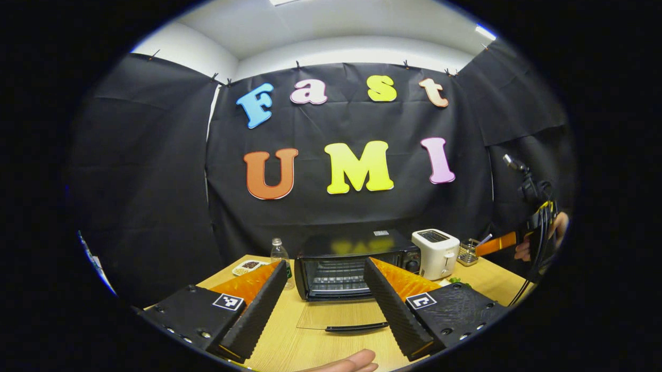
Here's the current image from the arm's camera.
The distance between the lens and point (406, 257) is 14.1 in.
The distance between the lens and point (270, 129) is 35.9 in.
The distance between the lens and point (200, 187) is 29.9 in.
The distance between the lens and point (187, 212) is 25.8 in.
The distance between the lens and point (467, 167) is 28.8 in.
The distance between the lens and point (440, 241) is 17.4 in.
